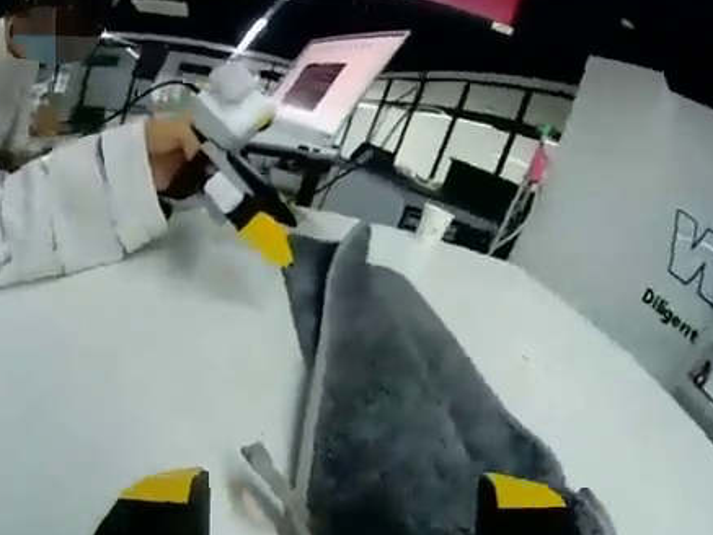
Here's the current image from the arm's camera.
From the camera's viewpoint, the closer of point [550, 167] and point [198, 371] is point [198, 371].
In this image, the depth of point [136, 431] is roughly 137 millimetres.
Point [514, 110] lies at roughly 3441 millimetres from the camera.
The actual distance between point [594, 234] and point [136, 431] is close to 2810 millimetres.
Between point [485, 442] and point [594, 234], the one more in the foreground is point [485, 442].
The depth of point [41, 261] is 202 millimetres.
